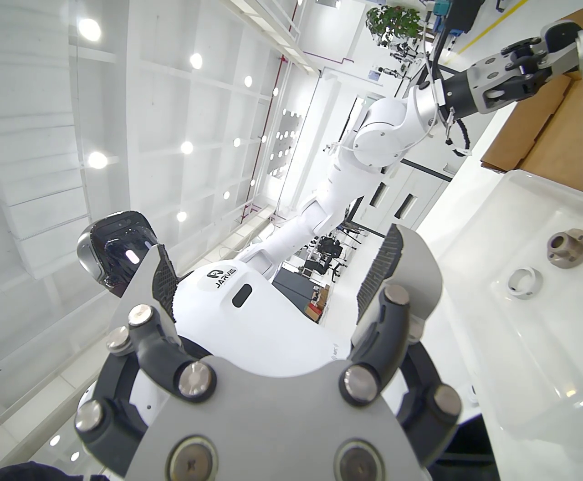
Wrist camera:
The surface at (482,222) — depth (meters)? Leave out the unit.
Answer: 0.34
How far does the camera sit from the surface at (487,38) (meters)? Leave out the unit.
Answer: 2.59
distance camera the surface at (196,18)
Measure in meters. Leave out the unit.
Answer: 3.69
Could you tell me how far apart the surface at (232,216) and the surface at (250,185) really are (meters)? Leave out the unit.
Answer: 1.20
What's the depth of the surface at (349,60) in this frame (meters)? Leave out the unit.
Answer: 5.48
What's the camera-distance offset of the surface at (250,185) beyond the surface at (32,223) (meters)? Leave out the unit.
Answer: 4.19
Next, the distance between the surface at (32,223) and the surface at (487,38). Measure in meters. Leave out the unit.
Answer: 7.15
